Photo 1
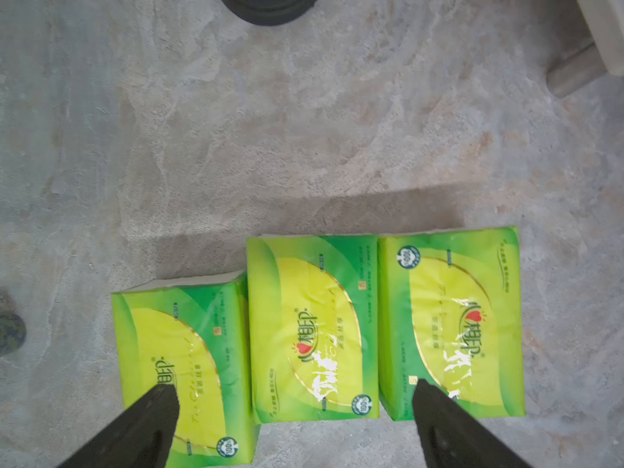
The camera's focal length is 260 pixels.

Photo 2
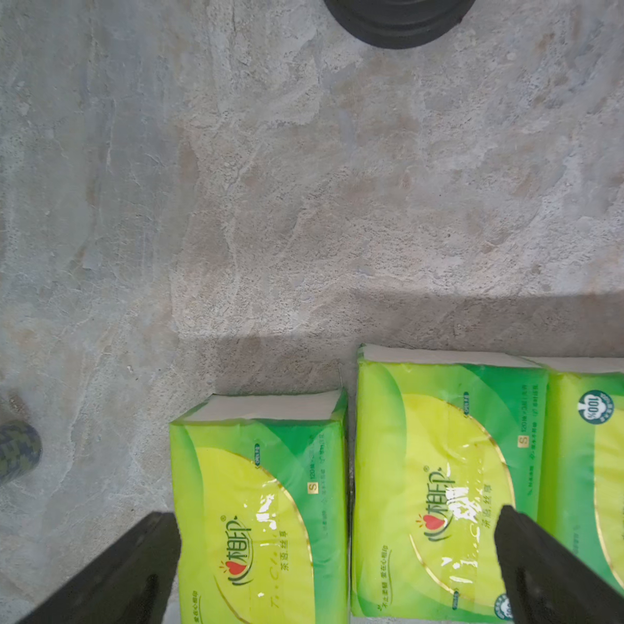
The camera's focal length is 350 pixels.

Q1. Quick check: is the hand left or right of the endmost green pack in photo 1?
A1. left

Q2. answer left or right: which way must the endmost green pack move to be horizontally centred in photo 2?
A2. left

